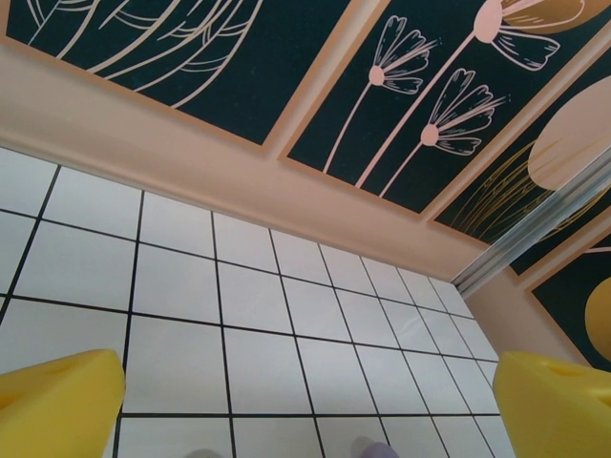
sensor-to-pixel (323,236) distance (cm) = 70.4
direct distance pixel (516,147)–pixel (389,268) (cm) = 31.7
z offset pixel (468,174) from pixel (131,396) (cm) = 36.5
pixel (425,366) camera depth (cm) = 58.6
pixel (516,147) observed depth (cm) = 66.6
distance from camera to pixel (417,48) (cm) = 50.0
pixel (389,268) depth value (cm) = 75.2
